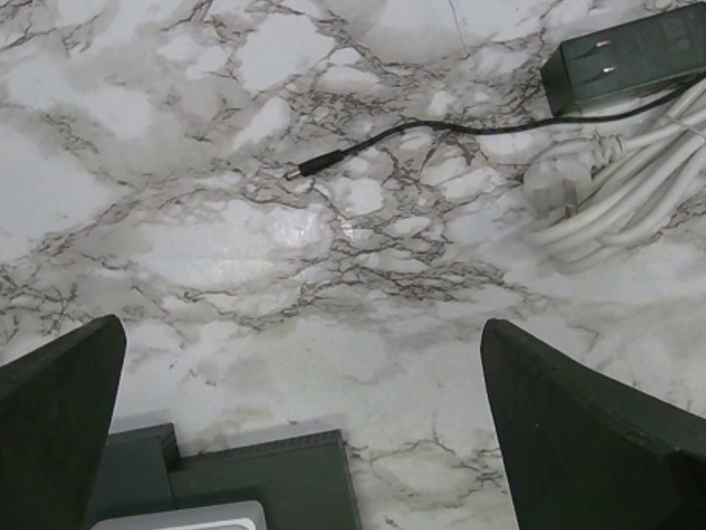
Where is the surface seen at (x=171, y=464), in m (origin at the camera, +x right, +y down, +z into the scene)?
(-0.106, 0.116, 0.350)

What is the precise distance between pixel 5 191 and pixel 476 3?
30.5 centimetres

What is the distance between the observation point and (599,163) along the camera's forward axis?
33.0 centimetres

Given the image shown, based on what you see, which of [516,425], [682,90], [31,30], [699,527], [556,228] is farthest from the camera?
[31,30]

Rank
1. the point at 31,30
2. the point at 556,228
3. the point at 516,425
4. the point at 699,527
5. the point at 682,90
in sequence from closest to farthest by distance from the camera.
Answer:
the point at 699,527 → the point at 516,425 → the point at 556,228 → the point at 682,90 → the point at 31,30

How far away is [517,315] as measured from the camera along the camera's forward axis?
0.354 metres

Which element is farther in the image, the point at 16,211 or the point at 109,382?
the point at 16,211

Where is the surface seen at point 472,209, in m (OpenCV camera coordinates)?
(0.069, -0.032, 0.352)

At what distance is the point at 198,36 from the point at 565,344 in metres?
0.281

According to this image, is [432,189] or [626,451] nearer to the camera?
[626,451]

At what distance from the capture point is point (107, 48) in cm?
35.7

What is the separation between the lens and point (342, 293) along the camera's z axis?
1.174 ft

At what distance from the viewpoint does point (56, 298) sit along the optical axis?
14.40 inches

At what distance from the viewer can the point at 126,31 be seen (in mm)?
356

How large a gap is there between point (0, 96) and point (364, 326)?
10.39 inches

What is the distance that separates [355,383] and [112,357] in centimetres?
23.4

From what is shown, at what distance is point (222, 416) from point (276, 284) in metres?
0.087

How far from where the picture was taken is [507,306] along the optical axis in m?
0.354

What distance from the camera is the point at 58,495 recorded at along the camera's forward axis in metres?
0.112

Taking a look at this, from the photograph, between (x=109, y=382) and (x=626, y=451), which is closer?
(x=626, y=451)

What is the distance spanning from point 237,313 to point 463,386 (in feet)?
0.458

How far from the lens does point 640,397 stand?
0.316ft

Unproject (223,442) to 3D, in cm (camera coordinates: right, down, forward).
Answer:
(-7.8, 10.7, 36.5)
